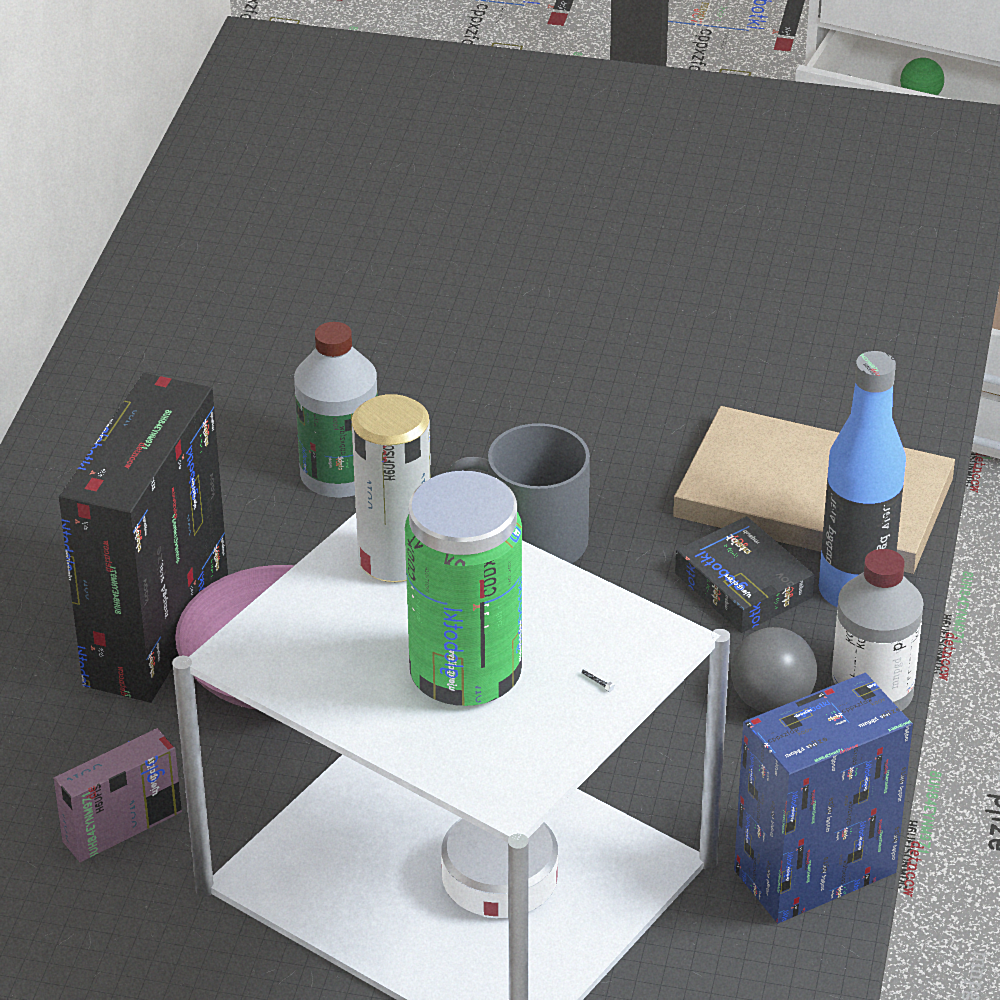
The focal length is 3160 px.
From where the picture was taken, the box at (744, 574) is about 2.54 metres away.
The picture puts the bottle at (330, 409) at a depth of 2.59 metres.
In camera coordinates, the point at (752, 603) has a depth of 2.51 metres.
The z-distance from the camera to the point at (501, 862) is 2.28 metres.
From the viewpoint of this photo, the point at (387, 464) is 2.15 metres away.
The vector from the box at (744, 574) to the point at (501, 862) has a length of 0.38 metres.
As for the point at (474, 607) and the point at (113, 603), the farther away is the point at (113, 603).
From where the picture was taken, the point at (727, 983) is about 2.25 metres away.
